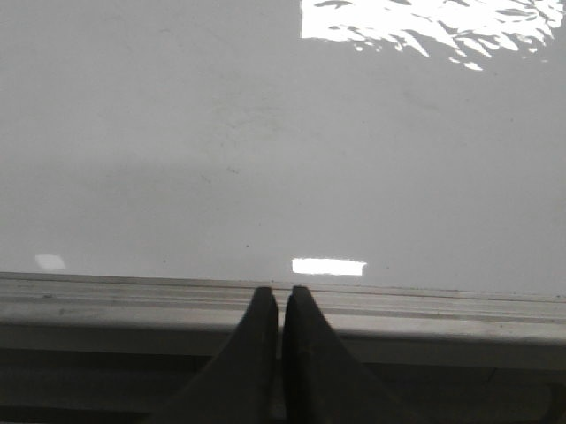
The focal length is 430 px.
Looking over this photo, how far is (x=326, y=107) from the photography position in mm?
193

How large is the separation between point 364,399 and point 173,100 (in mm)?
157

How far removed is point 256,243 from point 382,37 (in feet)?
0.35

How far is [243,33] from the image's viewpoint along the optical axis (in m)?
0.20

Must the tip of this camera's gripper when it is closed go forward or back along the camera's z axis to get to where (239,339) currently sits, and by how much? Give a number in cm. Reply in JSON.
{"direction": "back", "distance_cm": 3.1}

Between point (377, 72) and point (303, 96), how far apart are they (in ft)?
0.11

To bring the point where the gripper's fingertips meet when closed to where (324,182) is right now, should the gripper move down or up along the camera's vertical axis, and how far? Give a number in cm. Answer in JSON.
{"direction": "up", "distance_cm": 3.8}

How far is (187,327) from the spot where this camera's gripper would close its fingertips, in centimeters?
7.7

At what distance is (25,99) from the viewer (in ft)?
0.63

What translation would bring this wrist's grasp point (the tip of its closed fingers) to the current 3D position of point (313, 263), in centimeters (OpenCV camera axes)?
(1.3, -0.3, 7.2)

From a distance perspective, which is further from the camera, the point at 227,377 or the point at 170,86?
the point at 170,86

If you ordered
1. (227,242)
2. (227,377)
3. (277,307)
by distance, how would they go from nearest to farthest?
(227,377) → (277,307) → (227,242)

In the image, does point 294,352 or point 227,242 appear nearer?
point 294,352

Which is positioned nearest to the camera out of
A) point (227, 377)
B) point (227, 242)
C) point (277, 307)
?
point (227, 377)

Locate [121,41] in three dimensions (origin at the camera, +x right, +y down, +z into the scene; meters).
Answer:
(-0.071, -0.067, 0.194)

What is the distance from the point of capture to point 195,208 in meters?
0.19

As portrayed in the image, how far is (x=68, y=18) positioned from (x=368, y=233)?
0.532 ft

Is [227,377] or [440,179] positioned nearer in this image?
[227,377]

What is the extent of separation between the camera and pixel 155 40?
194 millimetres

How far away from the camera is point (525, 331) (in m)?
0.18

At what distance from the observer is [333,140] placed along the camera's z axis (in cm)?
19.2

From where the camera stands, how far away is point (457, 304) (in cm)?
18.7

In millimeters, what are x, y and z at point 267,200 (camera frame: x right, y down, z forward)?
(-7, 3, 190)

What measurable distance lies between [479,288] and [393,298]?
0.04 m

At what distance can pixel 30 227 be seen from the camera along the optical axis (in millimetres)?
189

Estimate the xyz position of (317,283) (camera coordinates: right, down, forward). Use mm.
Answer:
(14, 39, 188)
